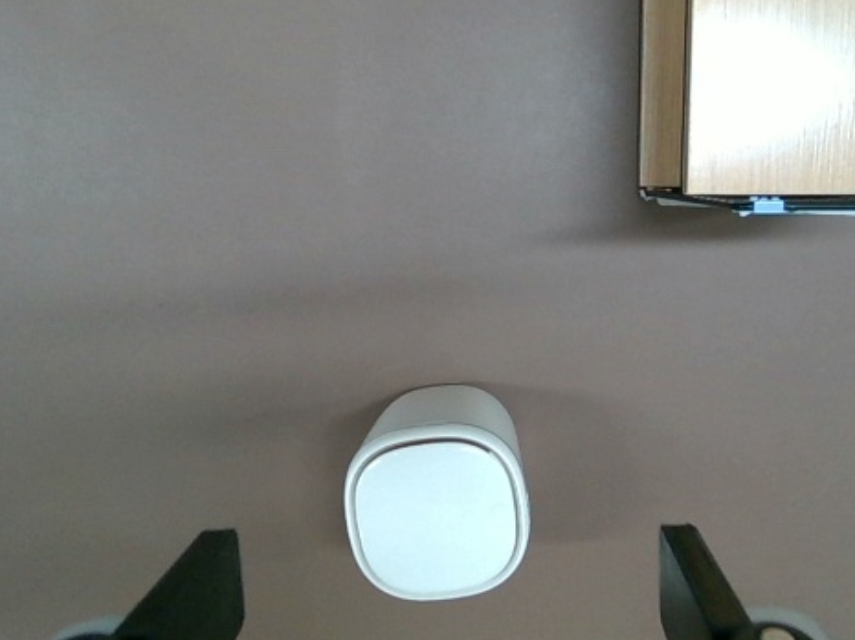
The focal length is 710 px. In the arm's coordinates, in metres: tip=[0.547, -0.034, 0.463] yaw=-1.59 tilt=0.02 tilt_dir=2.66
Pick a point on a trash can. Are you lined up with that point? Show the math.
Trash can: pixel (441, 490)
Spot straight below the gripper: (497, 262)
Error right in the image ≈ -0.041 m
Error up in the image ≈ -0.149 m
Image right, in the arm's axes = (cos(yaw), sin(yaw)) = (cos(-1.59), sin(-1.59)) = (-0.019, -1.000)
Image up, in the arm's axes = (-sin(yaw), cos(yaw)) = (1.000, -0.019)
Move = error right × image right + error up × image up = -0.041 × (-0.019, -1.000) + (-0.149) × (1.000, -0.019) = (-0.148, 0.044) m
Goal = tip + move = (0.547, -0.034) + (-0.148, 0.044) = (0.399, 0.010) m
Length of the move = √((-0.148)² + 0.044²) = 0.154 m
Lined up (within 0.02 m)? 0.154 ≥ 0.02, so no
